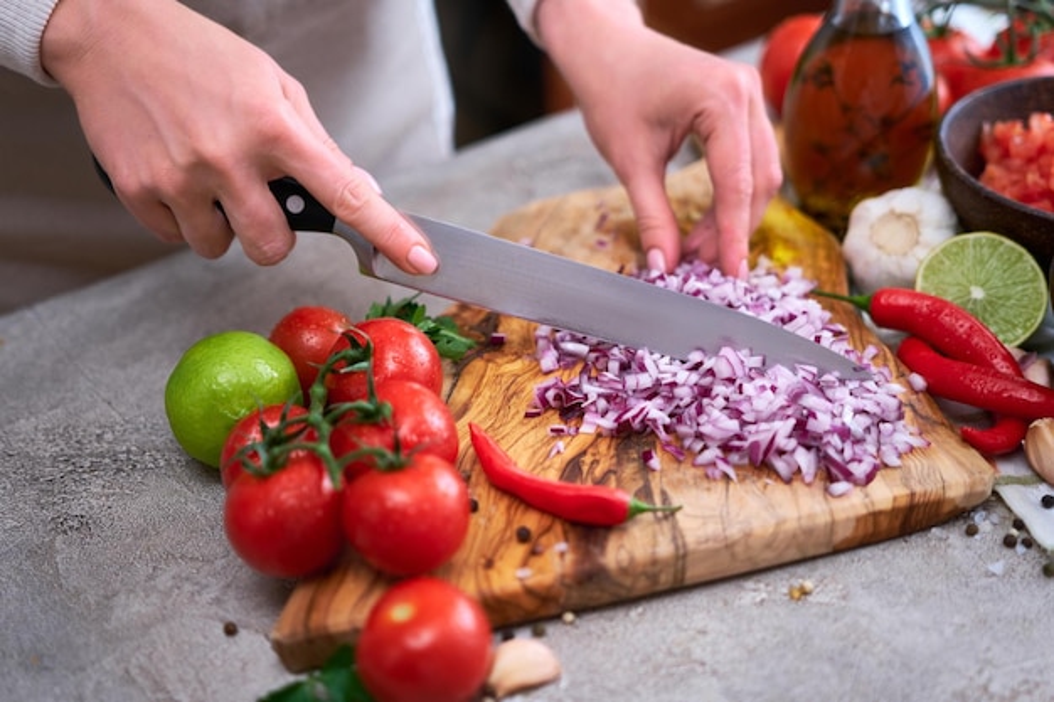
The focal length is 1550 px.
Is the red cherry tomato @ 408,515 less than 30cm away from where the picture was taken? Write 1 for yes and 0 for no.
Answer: 0
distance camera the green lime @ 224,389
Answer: The depth is 60.4cm.
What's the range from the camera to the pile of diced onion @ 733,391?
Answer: Close to 61.8cm.
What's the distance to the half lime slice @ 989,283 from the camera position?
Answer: About 68.3cm from the camera.
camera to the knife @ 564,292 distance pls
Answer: Roughly 64.6cm.
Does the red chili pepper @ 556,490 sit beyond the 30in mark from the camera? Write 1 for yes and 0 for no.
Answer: 0
